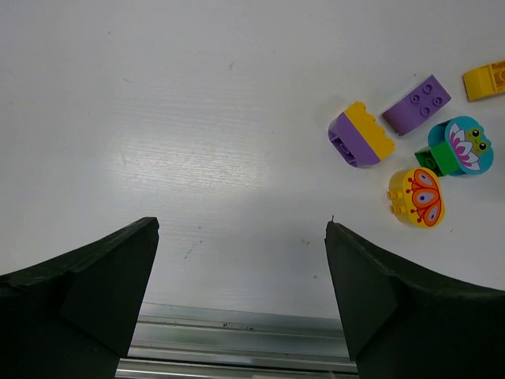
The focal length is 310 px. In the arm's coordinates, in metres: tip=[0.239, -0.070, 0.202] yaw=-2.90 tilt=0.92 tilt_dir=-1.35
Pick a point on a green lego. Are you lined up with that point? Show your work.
Green lego: pixel (437, 158)
Where the gripper would land if it went straight down: (242, 213)
Gap right in the picture ≈ 0.198 m
Gap up in the picture ≈ 0.058 m
Picture right, in the arm's axes = (cos(yaw), sin(yaw)) = (cos(-2.90), sin(-2.90)) = (-0.971, -0.239)
Picture up, in the arm's axes = (-sin(yaw), cos(yaw)) = (0.239, -0.971)
Move = gap right · picture right + gap up · picture up = 0.198 · (-0.971, -0.239) + 0.058 · (0.239, -0.971) = (-0.178, -0.104) m
New position = tip + move = (0.239, -0.070) + (-0.178, -0.104) = (0.061, -0.174) m
Distance to move = √((-0.178)² + (-0.104)²) = 0.206 m
Lined up (within 0.02 m)? 0.206 ≥ 0.02, so no
